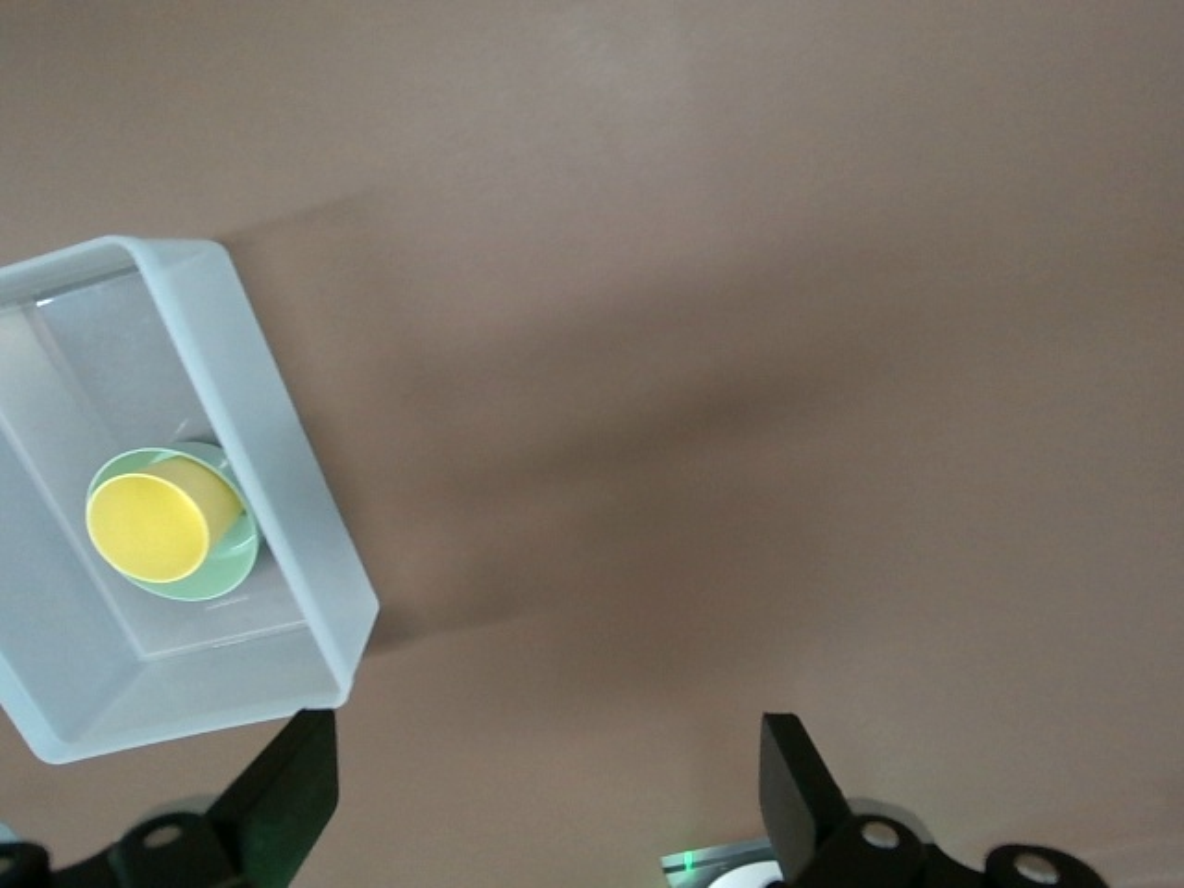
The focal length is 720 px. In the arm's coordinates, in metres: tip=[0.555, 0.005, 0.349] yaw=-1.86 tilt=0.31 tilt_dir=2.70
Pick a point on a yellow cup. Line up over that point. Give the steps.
Yellow cup: pixel (158, 518)
Going straight down, the gripper lands at: (605, 343)
Gap right in the picture ≈ -0.285 m
Gap up in the picture ≈ -0.089 m
Picture right, in the arm's axes = (cos(yaw), sin(yaw)) = (cos(-1.86), sin(-1.86)) = (-0.285, -0.958)
Picture up, in the arm's axes = (-sin(yaw), cos(yaw)) = (0.958, -0.285)
Move = gap right × picture right + gap up × picture up = -0.285 × (-0.285, -0.958) + (-0.089) × (0.958, -0.285) = (-0.004, 0.298) m
New position = tip + move = (0.555, 0.005) + (-0.004, 0.298) = (0.551, 0.303) m
Distance to move = √((-0.004)² + 0.298²) = 0.298 m
Lined up to begin with (within 0.02 m)? 0.298 ≥ 0.02, so no
